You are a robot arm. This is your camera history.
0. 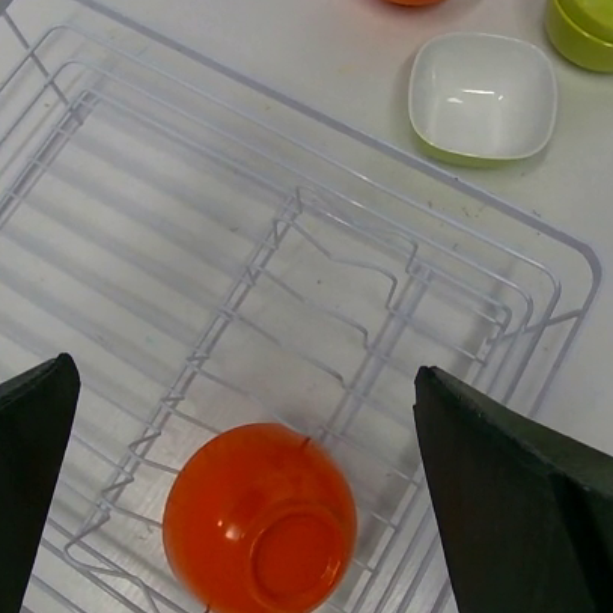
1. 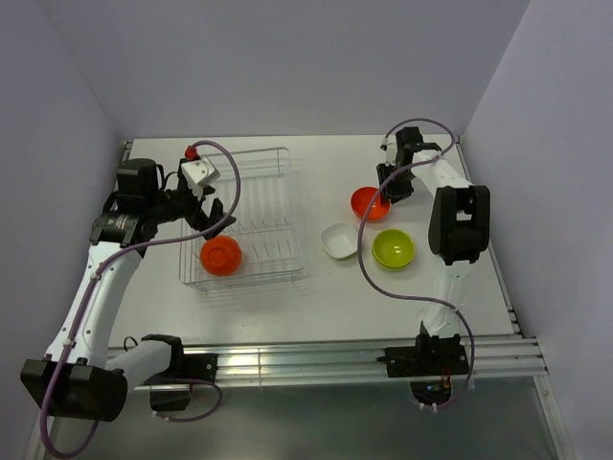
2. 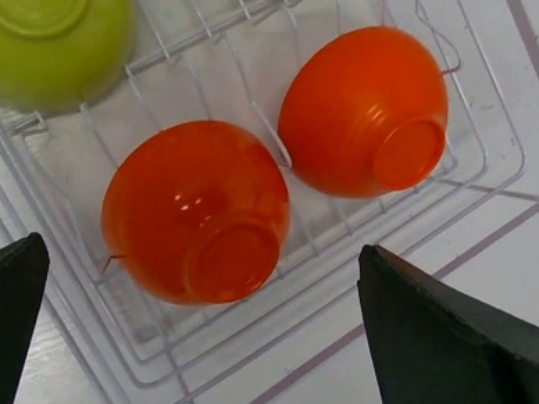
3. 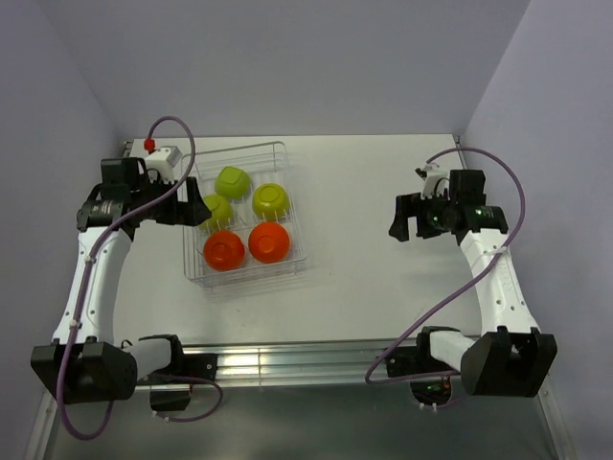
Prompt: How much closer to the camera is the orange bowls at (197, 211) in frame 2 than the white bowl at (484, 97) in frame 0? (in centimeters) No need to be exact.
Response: 18

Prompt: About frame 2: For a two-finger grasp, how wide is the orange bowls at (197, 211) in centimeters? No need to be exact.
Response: 10

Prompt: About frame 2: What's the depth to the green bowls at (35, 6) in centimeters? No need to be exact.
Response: 27

